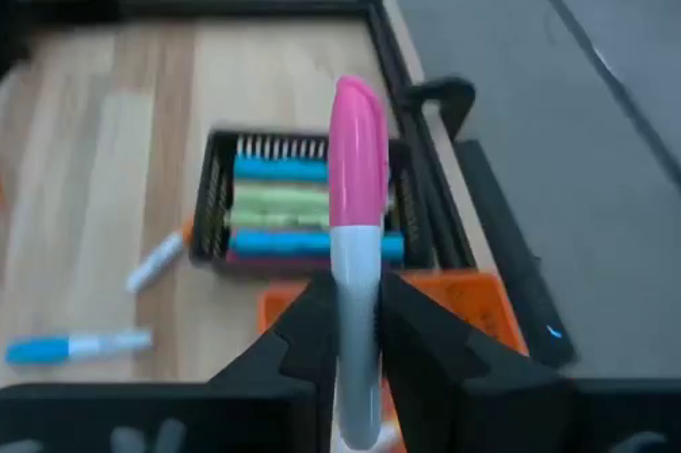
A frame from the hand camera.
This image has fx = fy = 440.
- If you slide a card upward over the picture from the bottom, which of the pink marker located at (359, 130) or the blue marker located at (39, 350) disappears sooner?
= the blue marker
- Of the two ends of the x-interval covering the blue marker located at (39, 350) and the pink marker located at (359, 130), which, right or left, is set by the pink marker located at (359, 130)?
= right
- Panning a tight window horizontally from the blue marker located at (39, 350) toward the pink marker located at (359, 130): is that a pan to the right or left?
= right
